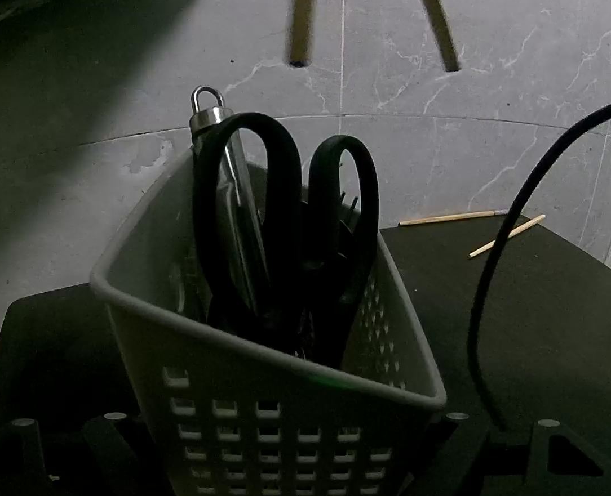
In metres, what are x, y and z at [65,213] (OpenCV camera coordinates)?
(-0.224, -0.037, 0.351)

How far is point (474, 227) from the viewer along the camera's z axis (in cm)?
52.0

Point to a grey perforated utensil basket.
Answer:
(282,415)

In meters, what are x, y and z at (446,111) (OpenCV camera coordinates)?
(0.170, -0.168, 0.473)

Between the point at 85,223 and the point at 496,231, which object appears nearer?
the point at 85,223

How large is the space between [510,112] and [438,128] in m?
0.135

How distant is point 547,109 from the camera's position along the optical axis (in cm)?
54.3

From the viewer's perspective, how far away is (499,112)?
0.507 meters

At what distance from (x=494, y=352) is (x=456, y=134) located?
29.4 cm

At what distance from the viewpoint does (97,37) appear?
0.975 feet

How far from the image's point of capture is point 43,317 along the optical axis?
13.10 inches

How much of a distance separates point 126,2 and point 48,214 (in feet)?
0.677

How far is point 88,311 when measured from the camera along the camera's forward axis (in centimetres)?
34.4

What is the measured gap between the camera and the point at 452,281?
0.404 m

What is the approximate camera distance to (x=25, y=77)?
28.3 cm

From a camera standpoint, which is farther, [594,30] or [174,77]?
[594,30]

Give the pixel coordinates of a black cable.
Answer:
(497, 253)

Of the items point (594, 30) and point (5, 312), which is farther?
point (594, 30)

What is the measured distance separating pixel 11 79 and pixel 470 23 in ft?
1.598
